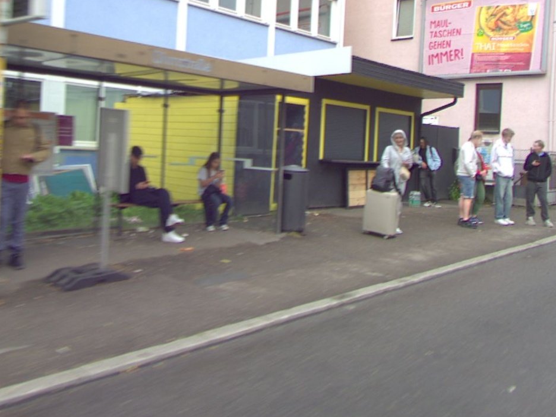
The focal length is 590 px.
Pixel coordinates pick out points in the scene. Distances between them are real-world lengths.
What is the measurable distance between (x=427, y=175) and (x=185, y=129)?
6.70 metres

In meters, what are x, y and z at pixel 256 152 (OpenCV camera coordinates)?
(-0.41, -1.02, 11.23)

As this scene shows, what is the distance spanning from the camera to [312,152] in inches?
490

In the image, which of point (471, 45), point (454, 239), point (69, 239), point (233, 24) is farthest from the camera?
point (471, 45)

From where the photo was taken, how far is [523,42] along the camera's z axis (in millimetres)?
19360

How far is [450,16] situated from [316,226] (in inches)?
513

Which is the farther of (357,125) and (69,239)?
(357,125)

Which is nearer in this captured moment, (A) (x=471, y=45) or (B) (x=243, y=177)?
(B) (x=243, y=177)

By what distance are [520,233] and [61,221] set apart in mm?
7930

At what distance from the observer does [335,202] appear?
13.3 metres

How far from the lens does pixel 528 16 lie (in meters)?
19.2

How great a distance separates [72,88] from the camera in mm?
12395

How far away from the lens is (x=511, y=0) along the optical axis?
19485 mm

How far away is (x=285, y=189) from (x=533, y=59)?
12.8 m

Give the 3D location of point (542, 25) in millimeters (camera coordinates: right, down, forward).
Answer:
(7683, -5266, 19049)

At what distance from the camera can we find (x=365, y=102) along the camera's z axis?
13.9m

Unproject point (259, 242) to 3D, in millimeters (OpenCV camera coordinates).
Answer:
(-283, 460, 8651)

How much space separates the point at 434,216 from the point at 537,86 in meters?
8.58

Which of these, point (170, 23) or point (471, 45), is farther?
point (471, 45)

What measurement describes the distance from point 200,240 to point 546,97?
47.5 feet

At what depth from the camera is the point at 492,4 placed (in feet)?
65.0

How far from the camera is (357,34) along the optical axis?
74.4 feet

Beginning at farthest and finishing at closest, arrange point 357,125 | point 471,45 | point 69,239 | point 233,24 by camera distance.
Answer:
point 471,45 > point 233,24 > point 357,125 > point 69,239
